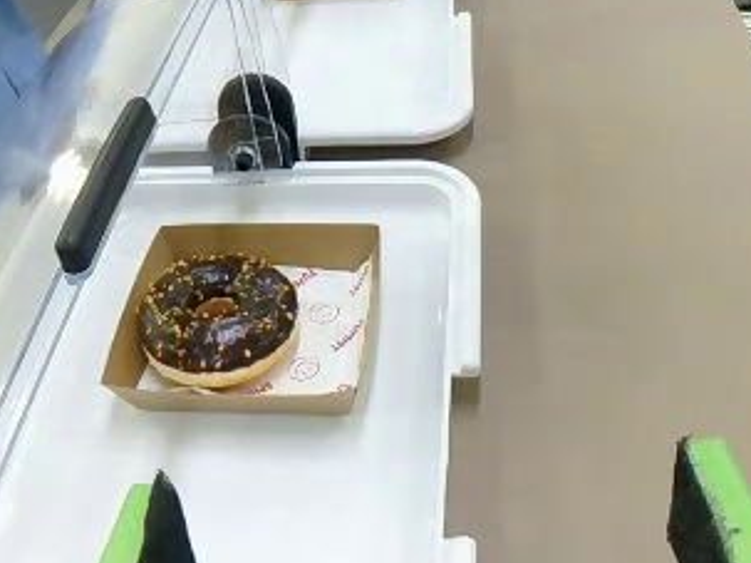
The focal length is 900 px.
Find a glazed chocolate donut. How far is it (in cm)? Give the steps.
Position in the image: (219, 316)
Endpoints: (140, 322), (296, 322)
Span in pixels = 296 - 140 = 156 px
Real span: about 8.8 cm
Depth = focal length * real span / span in pixels = 900 * 8.8 / 156 = 50.8 cm
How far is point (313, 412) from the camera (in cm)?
46.9
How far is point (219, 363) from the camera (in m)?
0.476
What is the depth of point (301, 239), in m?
0.552
